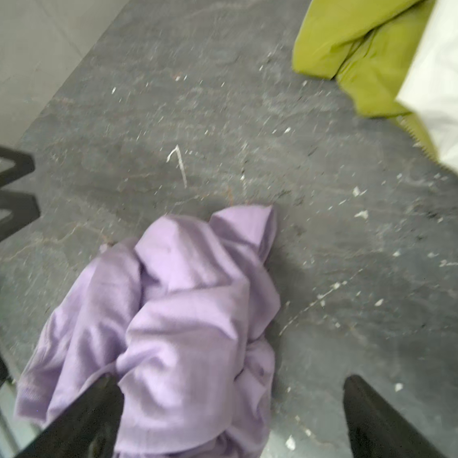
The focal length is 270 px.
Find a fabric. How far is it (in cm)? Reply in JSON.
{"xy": [163, 316], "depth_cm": 19.8}
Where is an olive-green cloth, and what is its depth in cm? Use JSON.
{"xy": [361, 29], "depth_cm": 27.9}
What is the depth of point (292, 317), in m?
0.257
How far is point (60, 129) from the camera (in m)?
0.486
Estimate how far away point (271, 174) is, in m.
0.317
